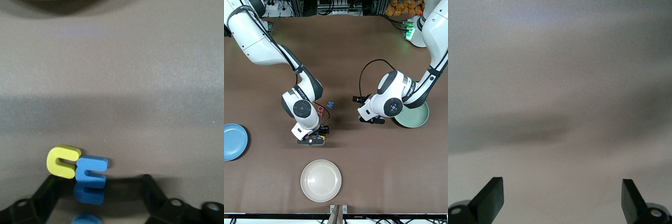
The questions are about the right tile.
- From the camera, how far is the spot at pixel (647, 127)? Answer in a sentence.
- The camera depth at the spot at pixel (647, 127) is 24.0 cm.
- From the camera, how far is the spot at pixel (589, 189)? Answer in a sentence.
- The camera depth at the spot at pixel (589, 189) is 28.9 cm.
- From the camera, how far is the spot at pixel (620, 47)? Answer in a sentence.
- The camera depth at the spot at pixel (620, 47) is 17.8 cm.
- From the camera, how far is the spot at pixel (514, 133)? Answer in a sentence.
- The camera depth at the spot at pixel (514, 133) is 21.3 cm.
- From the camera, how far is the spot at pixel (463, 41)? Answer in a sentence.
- The camera depth at the spot at pixel (463, 41) is 15.8 cm.
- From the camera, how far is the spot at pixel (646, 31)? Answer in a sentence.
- The camera depth at the spot at pixel (646, 31) is 17.4 cm.
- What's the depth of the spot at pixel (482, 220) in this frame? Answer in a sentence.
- The z-distance from the camera to the spot at pixel (482, 220) is 12.1 cm.
